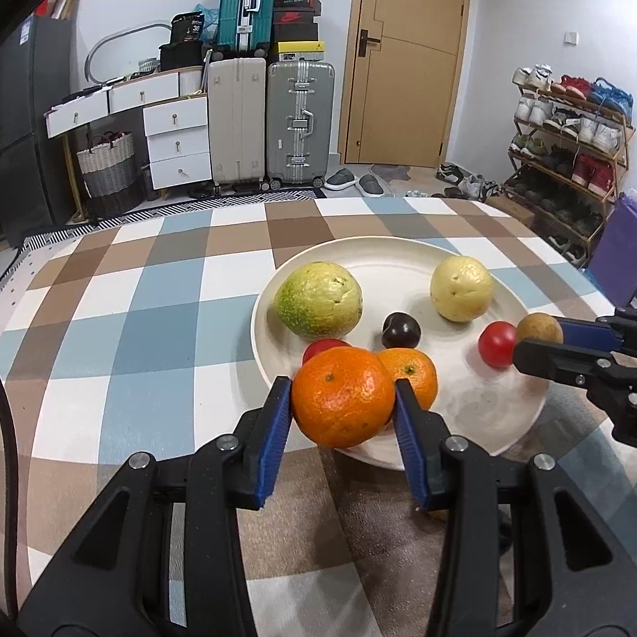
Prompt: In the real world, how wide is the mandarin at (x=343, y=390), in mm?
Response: 39 mm.

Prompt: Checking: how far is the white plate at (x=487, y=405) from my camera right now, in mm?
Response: 165 mm.

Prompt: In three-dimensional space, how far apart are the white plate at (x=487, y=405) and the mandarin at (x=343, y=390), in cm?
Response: 11.5 cm.

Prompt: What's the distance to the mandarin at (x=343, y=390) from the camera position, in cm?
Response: 10.3 cm.

